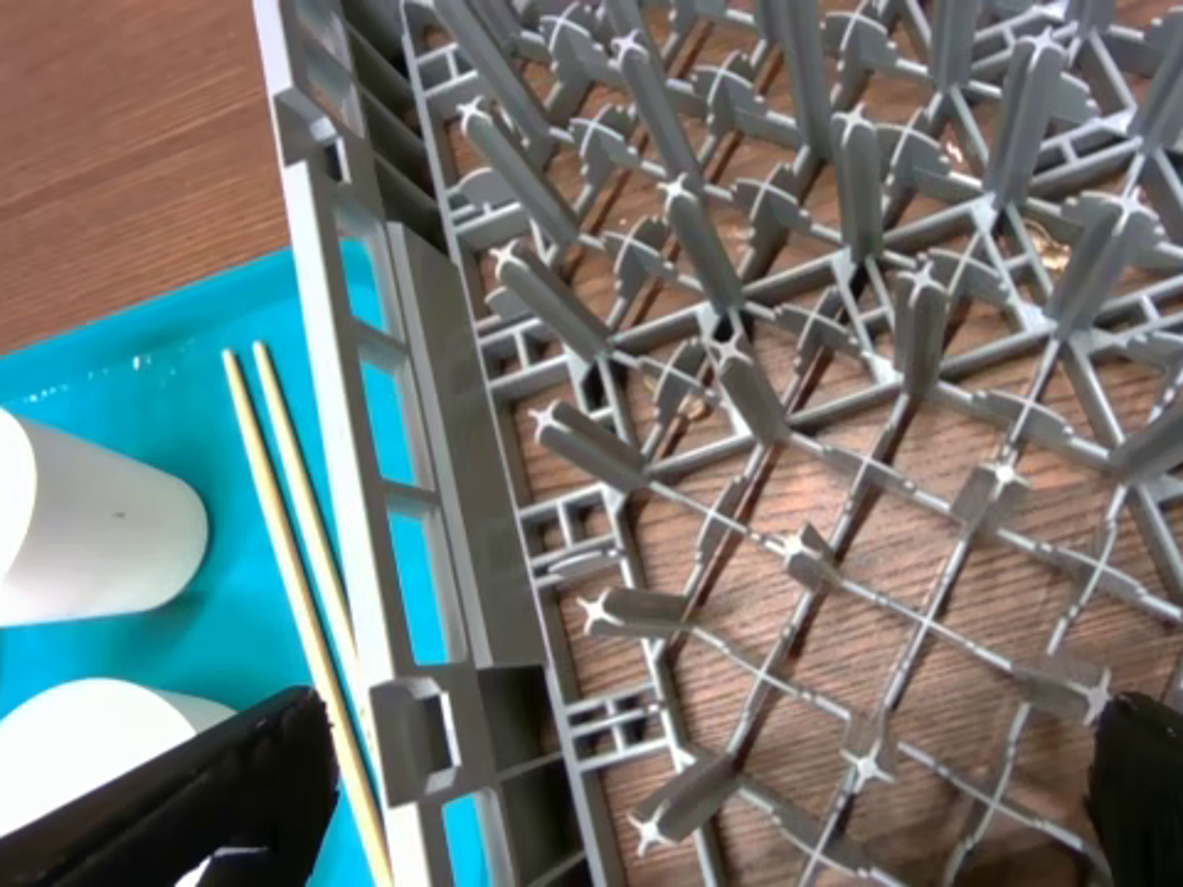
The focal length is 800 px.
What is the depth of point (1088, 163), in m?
0.276
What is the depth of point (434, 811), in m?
0.194
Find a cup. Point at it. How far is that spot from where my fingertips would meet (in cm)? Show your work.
Where the fingertips would meet: at (708, 734), depth ≈ 9.5 cm
Cup: at (67, 530), depth ≈ 26.7 cm
Ahead = object depth - fingertip depth = 26.7 - 9.5 = 17.2 cm
Right of the fingertips ≈ -21.7 cm
Down from the fingertips ≈ -0.4 cm
Straight-line distance = √(ahead² + right² + down²) = √(17.2² + (-21.7)² + (-0.4)²) = 27.7 cm
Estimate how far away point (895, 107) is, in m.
0.306
